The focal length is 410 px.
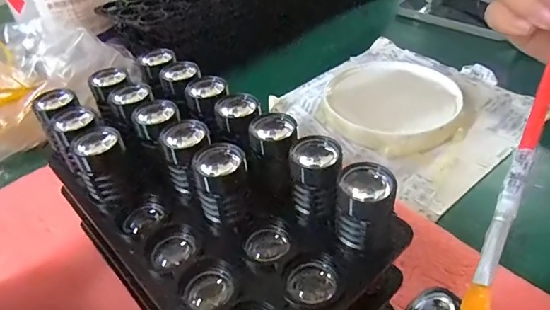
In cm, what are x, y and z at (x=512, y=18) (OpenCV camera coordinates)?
(11.7, -6.7, 20.3)

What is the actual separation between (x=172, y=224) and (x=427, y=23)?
0.454 m

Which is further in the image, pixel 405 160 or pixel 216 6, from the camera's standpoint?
pixel 216 6

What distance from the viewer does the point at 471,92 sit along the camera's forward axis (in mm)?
398

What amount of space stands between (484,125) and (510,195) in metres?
0.253

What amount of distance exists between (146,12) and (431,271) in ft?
1.133

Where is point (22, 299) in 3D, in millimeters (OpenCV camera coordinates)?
(-153, 88, 250)

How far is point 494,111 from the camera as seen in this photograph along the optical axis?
14.69 inches

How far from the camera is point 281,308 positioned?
16.1 centimetres

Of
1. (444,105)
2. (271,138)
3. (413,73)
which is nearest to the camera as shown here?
(271,138)

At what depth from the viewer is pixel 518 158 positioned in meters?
0.137

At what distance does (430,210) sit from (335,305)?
0.155m

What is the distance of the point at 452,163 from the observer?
32.7cm

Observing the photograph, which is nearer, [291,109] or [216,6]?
[291,109]

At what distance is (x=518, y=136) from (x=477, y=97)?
62 mm

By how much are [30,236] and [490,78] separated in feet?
1.372

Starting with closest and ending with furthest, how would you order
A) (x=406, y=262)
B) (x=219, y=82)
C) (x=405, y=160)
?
(x=219, y=82) < (x=406, y=262) < (x=405, y=160)

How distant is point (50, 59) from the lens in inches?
14.59

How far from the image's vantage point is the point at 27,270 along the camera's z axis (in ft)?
0.875

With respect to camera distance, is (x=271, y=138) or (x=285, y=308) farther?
(x=271, y=138)

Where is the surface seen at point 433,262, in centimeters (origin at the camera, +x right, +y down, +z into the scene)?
(9.5, 6.4, 24.8)

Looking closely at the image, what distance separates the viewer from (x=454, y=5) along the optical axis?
0.524 m

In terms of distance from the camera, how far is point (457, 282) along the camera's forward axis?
23.7 cm
